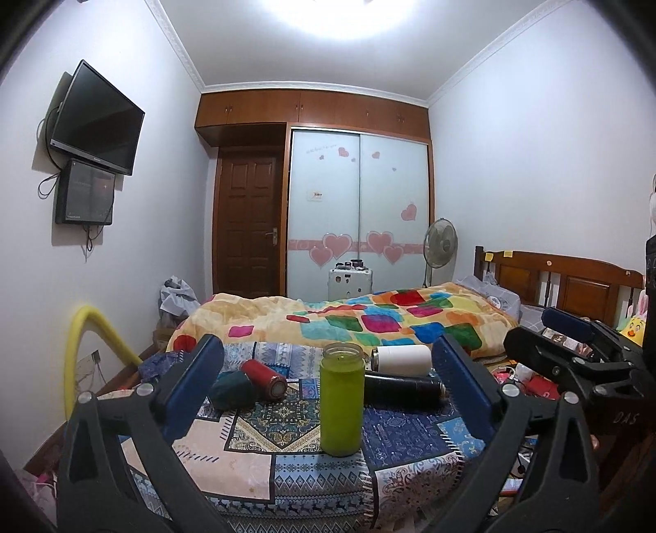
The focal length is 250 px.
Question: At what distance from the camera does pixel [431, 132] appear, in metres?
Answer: 2.372 metres

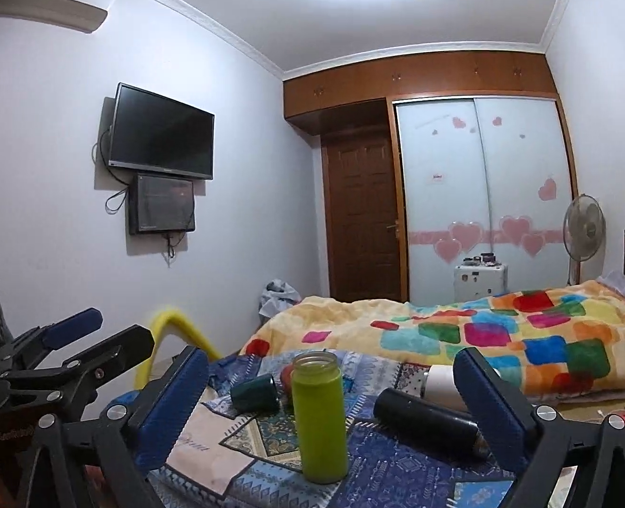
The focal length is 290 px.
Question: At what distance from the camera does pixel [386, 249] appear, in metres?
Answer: 2.934 metres

